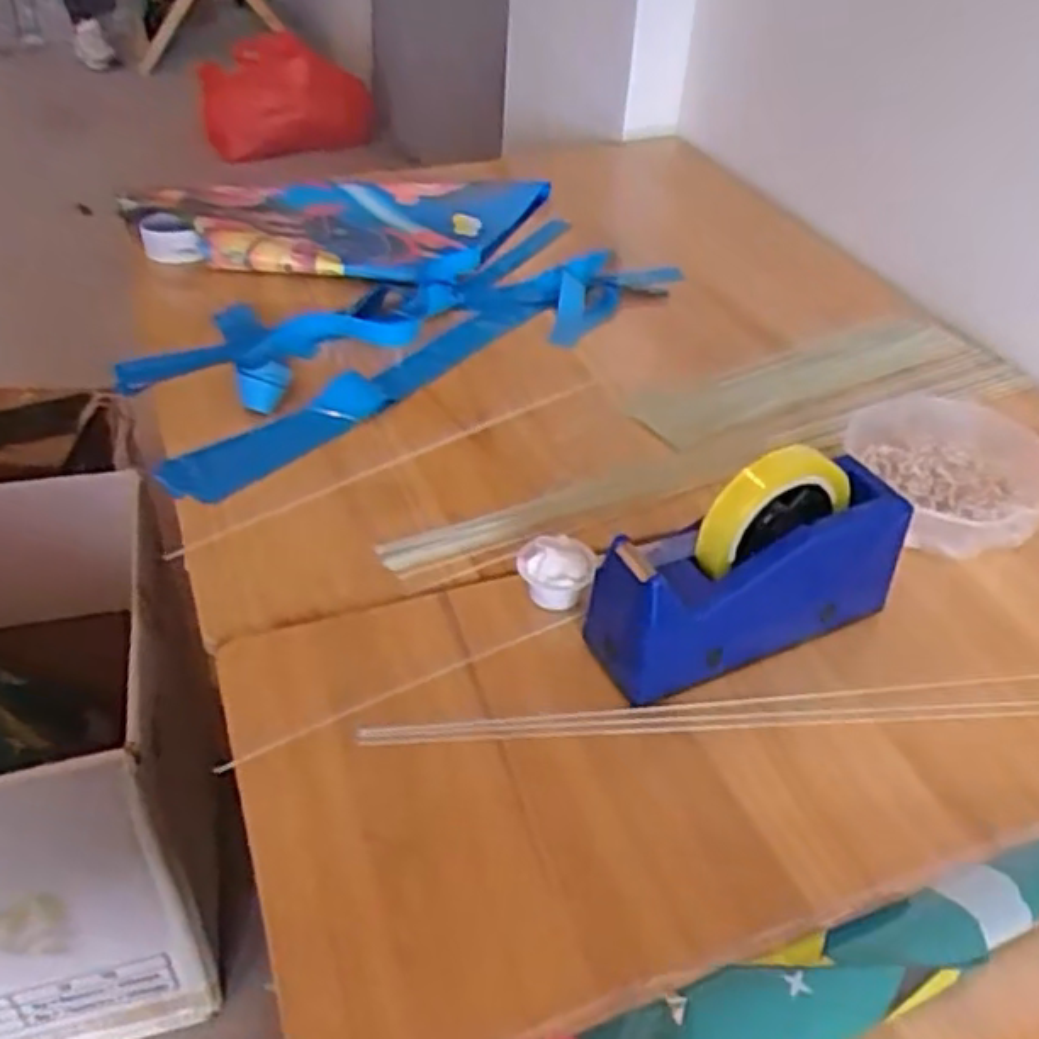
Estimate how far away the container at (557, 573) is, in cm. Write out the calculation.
Opposite edges: (515, 562), (599, 562)
Physical size: about 5.8 cm
Apparent size = 599 - 515 = 84 px
Focal length: about 980 px
Distance = focal length * physical size / apparent size = 980 * 5.8 / 84 = 67.7 cm
